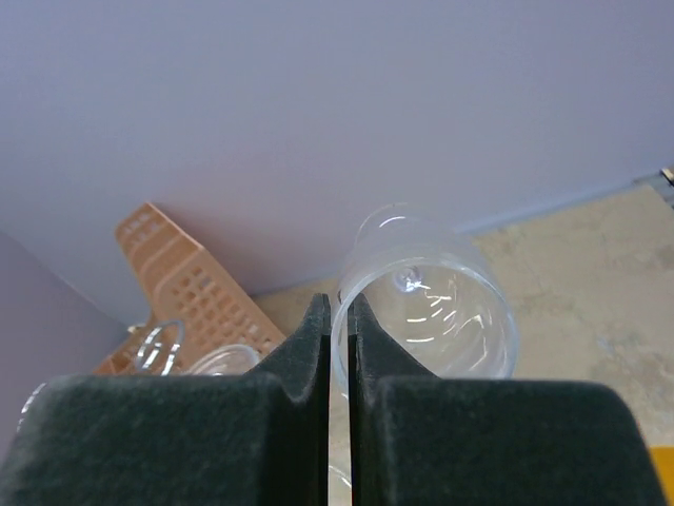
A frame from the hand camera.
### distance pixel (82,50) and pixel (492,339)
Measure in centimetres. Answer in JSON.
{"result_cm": 69.5}

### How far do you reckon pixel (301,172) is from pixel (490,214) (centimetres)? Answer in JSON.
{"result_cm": 33.5}

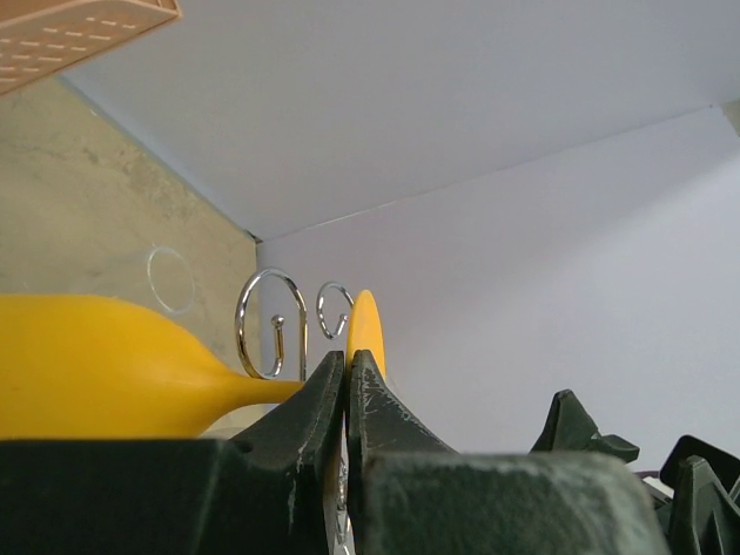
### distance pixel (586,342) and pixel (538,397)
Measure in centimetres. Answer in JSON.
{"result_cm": 12.2}

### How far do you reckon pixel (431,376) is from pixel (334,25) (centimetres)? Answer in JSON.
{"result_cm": 56.1}

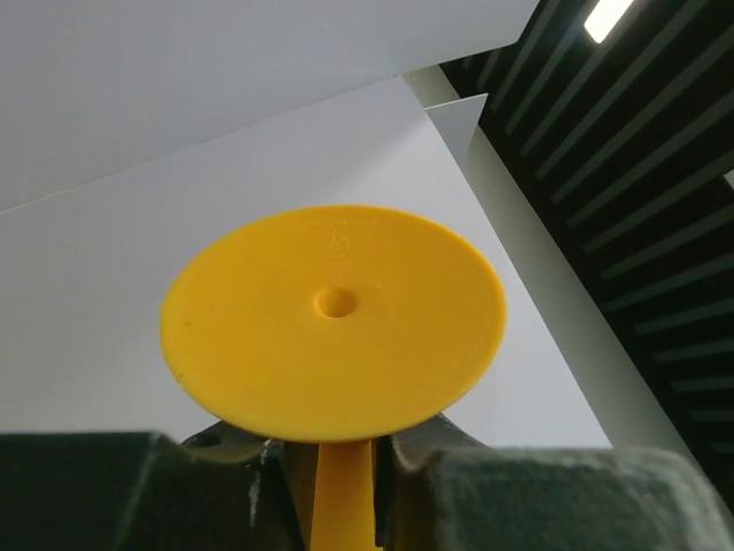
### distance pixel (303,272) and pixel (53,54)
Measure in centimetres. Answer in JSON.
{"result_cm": 61.0}

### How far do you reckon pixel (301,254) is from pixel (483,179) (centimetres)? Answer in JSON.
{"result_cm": 239.6}

